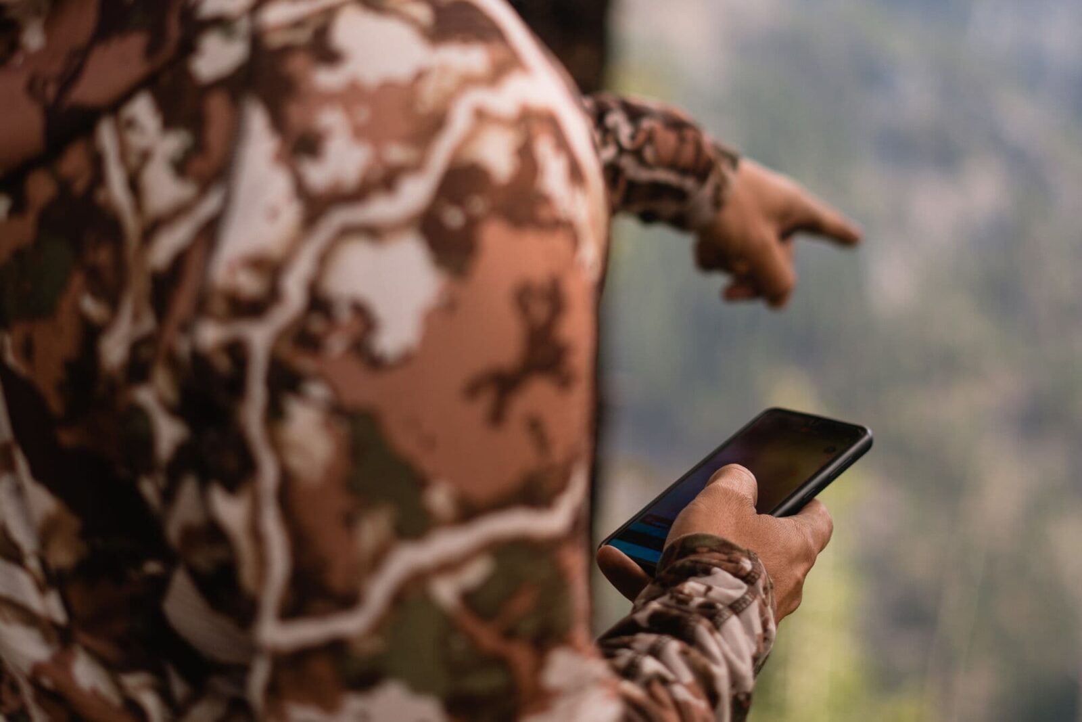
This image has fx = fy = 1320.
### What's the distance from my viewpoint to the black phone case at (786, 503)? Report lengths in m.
Around 0.686 metres.

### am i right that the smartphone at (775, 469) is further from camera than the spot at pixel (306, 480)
Yes.

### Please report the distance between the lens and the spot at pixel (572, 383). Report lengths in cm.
Around 48.8 centimetres.

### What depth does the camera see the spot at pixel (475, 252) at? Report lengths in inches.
Around 18.5 inches.

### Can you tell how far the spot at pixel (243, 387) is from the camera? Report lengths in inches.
Around 18.3 inches.

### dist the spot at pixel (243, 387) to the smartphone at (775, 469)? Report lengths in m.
Around 0.358 metres.

